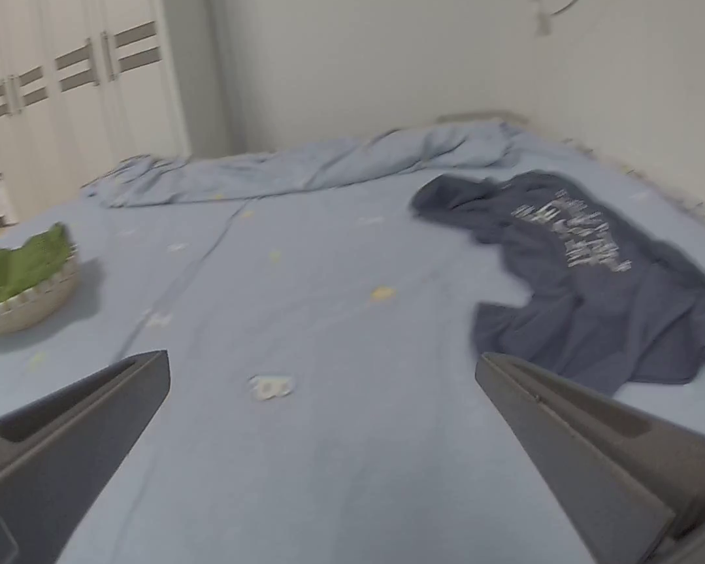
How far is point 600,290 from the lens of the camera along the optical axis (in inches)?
14.48

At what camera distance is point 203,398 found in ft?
1.077

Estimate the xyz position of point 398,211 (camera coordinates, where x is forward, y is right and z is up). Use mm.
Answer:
(699, 99, 145)

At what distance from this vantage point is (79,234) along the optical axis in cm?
73.5

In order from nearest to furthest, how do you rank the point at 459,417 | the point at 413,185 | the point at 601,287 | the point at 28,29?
1. the point at 459,417
2. the point at 601,287
3. the point at 413,185
4. the point at 28,29

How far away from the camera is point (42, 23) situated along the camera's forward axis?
3.083 feet

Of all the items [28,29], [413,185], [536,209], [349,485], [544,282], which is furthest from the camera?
[28,29]

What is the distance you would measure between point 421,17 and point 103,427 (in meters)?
1.953

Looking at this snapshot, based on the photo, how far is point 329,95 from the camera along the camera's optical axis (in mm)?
1646

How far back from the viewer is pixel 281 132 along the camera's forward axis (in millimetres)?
1777

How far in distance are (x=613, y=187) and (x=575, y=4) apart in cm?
62.0

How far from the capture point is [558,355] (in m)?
0.311

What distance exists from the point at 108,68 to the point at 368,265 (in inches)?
63.11

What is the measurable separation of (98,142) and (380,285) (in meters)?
1.709

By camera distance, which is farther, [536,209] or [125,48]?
[125,48]

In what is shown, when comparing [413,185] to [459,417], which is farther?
[413,185]

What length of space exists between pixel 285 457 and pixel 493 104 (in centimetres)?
193.5

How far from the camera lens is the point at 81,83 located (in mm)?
1149

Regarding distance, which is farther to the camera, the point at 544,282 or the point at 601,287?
the point at 544,282

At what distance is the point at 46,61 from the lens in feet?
3.479

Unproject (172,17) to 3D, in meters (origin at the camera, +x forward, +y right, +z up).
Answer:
(1.047, -0.793, 1.128)

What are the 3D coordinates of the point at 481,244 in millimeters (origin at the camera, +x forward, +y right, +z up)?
(549, 215, 57)

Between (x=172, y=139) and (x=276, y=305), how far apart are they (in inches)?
51.38
